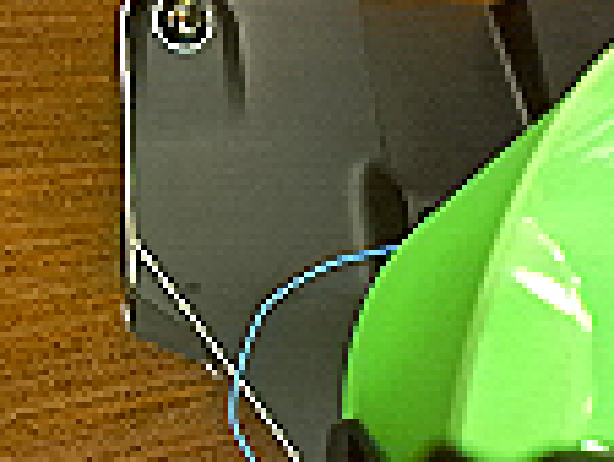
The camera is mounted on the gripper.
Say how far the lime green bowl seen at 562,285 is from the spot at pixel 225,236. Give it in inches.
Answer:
10.7 inches or so.
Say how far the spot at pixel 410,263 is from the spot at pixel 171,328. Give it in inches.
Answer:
11.2 inches or so.
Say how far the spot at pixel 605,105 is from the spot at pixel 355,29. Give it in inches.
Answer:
14.0 inches or so.
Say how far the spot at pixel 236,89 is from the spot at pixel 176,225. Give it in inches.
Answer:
5.3 inches or so.
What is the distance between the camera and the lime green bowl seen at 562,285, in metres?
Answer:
That's 0.182 metres.
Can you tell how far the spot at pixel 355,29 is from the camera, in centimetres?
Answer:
I'd say 47.4 centimetres.
